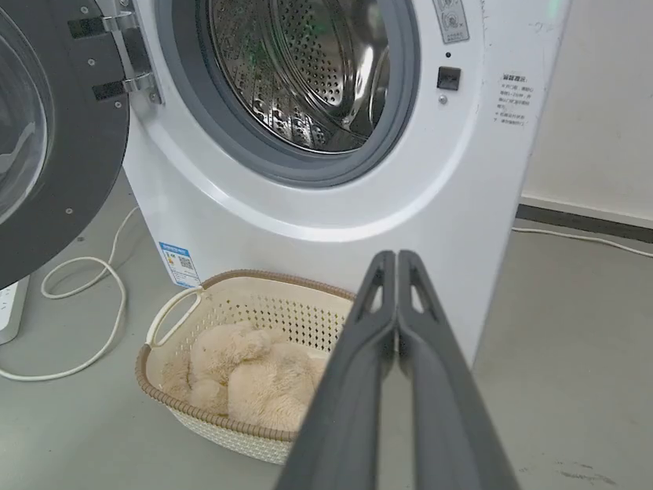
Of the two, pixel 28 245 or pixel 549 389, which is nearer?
pixel 28 245

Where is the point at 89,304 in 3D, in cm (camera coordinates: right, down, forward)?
(-48.0, 12.1, 86.3)

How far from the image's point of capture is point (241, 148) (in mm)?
569

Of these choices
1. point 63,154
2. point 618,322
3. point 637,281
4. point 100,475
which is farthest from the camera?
point 637,281

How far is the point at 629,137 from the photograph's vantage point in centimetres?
74.3

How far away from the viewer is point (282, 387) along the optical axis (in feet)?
1.786

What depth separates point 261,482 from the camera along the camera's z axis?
550mm

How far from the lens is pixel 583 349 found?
25.79 inches

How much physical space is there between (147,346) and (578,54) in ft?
3.041

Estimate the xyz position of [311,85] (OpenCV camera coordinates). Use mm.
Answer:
(-31, -344, 837)

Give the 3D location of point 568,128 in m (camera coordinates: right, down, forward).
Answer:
(0.542, -0.265, 0.792)

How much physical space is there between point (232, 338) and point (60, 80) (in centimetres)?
37.8

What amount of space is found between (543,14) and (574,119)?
0.609 meters

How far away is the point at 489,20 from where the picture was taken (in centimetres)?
31.7

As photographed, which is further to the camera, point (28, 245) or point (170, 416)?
point (170, 416)

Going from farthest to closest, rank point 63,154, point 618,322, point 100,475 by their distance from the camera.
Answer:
point 618,322, point 100,475, point 63,154

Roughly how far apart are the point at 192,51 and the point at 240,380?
45.1 centimetres

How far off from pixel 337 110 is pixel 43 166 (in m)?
0.546

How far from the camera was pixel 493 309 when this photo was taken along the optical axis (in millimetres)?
749

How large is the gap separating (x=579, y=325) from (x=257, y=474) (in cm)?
63.0

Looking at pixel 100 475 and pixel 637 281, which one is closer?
pixel 100 475

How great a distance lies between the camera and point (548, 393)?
601mm

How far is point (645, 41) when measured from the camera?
25.13 inches
